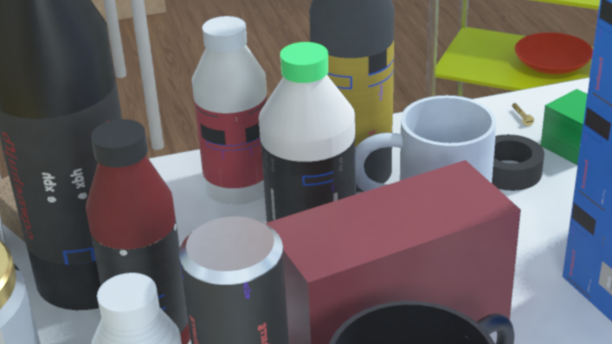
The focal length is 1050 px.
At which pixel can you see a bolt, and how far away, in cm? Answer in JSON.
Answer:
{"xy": [525, 117], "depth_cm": 85.8}

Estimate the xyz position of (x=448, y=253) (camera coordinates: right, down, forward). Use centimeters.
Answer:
(8.4, 4.8, 61.4)

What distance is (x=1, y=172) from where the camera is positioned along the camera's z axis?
2.420 meters

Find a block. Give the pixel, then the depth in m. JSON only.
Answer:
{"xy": [396, 256], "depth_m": 0.595}

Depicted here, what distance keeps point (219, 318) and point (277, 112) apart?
0.595ft

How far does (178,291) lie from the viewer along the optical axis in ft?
2.091

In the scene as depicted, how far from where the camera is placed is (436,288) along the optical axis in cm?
62.5

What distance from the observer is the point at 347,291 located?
0.592m

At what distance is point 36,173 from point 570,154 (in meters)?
0.410

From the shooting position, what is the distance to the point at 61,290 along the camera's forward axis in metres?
0.688

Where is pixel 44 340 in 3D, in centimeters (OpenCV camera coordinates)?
(-16.8, 10.8, 67.3)

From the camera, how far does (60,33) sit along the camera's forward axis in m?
0.591

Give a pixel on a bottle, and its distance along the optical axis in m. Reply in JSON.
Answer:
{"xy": [229, 113], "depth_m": 0.742}

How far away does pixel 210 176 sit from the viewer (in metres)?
0.781

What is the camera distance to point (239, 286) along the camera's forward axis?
0.516m

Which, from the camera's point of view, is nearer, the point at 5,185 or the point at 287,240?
the point at 287,240

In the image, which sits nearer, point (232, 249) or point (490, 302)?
point (232, 249)

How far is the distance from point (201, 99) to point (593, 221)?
0.282 metres

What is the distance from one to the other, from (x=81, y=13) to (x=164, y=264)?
0.153 m
